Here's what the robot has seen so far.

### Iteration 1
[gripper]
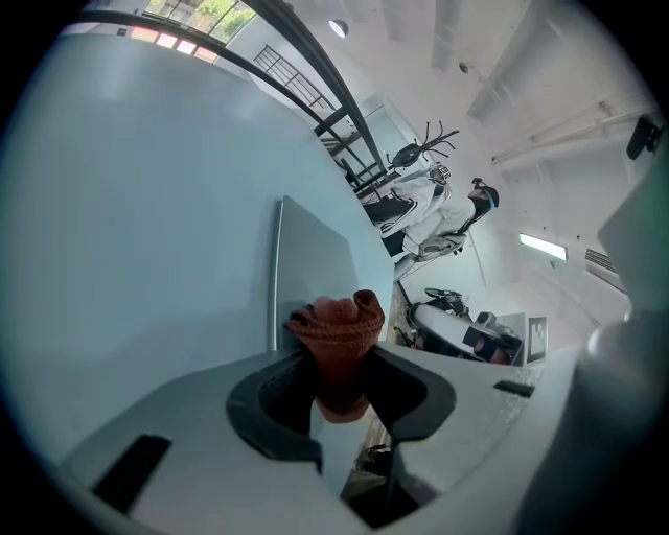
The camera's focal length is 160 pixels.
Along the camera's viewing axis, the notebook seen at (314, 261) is 19 centimeters out.
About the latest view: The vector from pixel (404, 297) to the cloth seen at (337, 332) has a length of 461 centimeters.

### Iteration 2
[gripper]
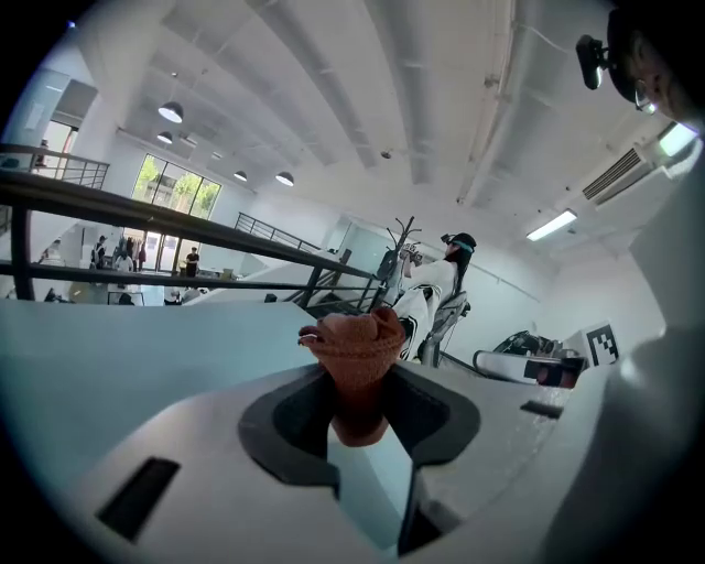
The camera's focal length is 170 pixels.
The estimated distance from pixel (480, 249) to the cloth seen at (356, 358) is 440 centimeters.
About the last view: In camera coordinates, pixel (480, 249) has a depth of 328 centimeters.
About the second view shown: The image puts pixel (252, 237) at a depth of 65 centimeters.
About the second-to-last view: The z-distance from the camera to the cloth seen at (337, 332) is 8 centimeters.
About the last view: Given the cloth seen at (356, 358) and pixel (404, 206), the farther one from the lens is pixel (404, 206).
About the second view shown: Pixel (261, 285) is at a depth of 81 centimeters.
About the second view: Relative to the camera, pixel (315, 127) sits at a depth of 315 centimeters.
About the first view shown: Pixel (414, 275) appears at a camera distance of 387 centimeters.
